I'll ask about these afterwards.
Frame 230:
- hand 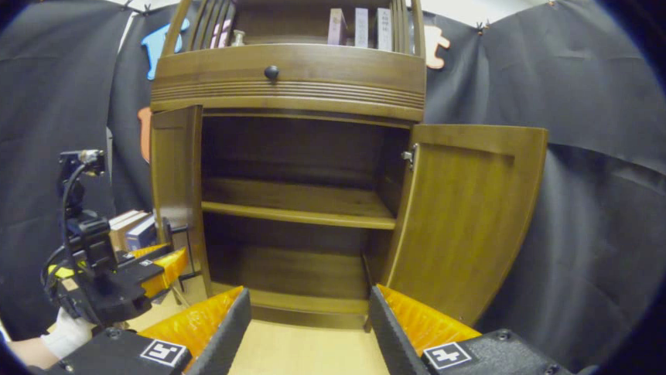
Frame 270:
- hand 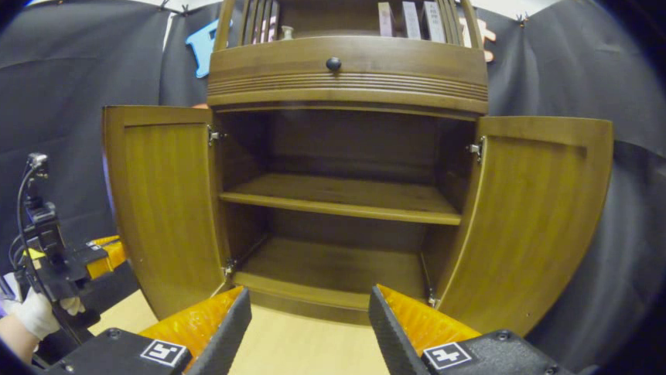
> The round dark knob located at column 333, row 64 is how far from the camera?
40.0 cm.
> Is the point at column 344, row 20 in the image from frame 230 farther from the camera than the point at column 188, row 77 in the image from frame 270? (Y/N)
N.
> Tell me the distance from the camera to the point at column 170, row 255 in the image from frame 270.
38.1 cm.
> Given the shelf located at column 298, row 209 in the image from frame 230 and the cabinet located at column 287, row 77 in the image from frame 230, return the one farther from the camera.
The shelf.
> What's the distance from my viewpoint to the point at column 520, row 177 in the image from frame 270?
27.1 cm.
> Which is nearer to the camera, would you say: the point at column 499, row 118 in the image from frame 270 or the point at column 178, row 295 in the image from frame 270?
The point at column 499, row 118 in the image from frame 270.
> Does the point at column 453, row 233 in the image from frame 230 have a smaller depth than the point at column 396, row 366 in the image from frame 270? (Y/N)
N.
